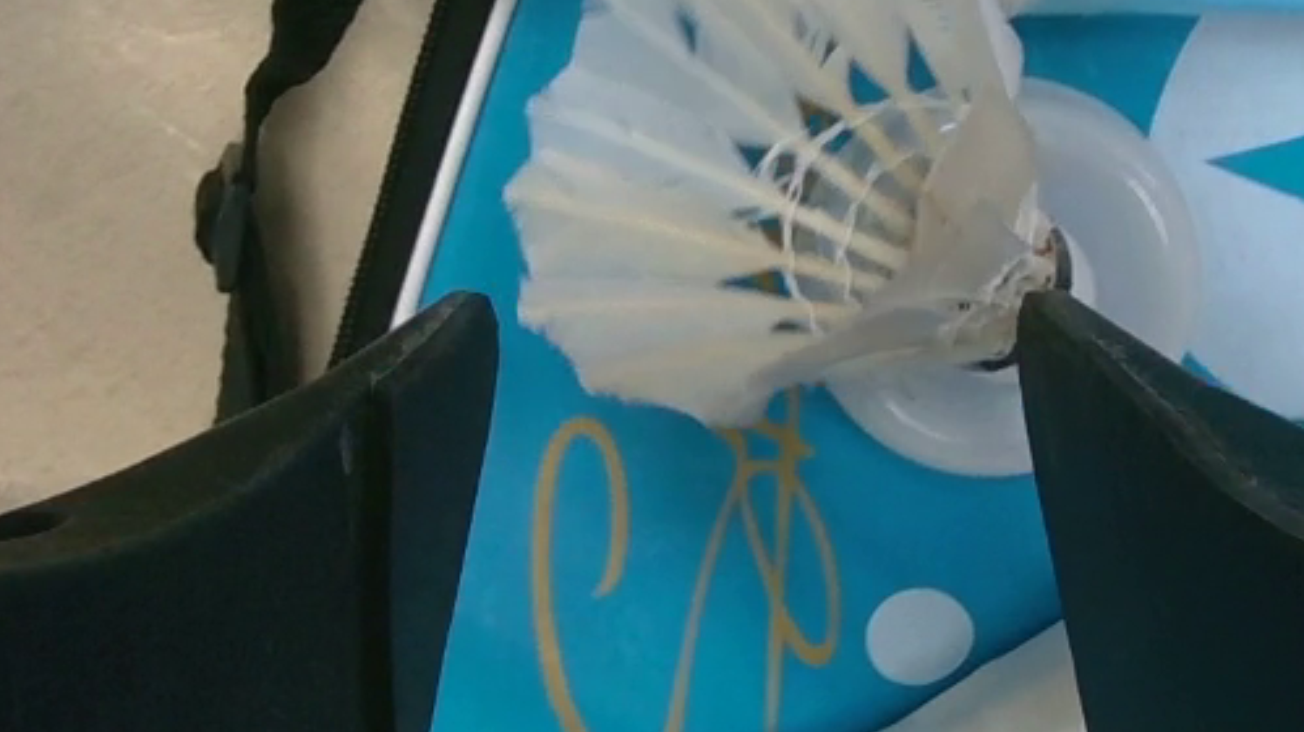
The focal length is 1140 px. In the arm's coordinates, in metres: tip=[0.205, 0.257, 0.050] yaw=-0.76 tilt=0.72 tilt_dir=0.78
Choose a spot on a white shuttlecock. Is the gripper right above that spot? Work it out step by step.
White shuttlecock: pixel (774, 189)
Spot straight below the gripper: (756, 312)
Gap right in the image ~ 0.002 m
Gap up in the image ~ 0.016 m
Image right, in the arm's axes = (cos(yaw), sin(yaw)) = (cos(-0.76), sin(-0.76)) = (0.725, -0.689)
Image up, in the arm's axes = (-sin(yaw), cos(yaw)) = (0.689, 0.725)
Move = gap right * image right + gap up * image up = 0.002 * (0.725, -0.689) + 0.016 * (0.689, 0.725) = (0.012, 0.010) m
New position = tip + move = (0.205, 0.257) + (0.012, 0.010) = (0.217, 0.267) m
Distance to move = sqrt(0.012**2 + 0.010**2) = 0.016 m
Lined up (within 0.02 m)? 0.016 < 0.02, so yes
